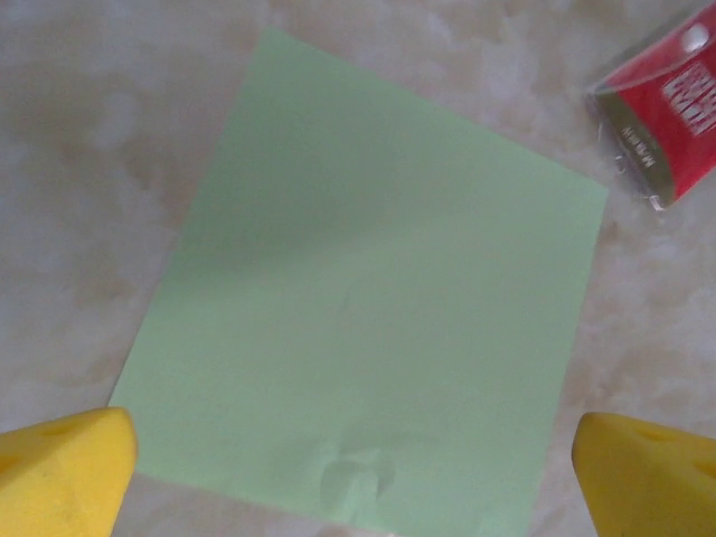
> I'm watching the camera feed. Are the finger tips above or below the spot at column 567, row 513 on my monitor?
Above.
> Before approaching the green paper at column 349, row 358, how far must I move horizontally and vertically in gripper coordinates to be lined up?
0.2 cm to the left, 4.7 cm down.
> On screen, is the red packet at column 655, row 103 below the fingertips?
No.
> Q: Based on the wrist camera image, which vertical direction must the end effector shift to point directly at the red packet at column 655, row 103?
Up.
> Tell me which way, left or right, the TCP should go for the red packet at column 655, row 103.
Right.
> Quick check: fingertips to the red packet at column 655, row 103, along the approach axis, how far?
About 18.8 cm.
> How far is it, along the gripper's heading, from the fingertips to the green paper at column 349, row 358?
About 8.9 cm.
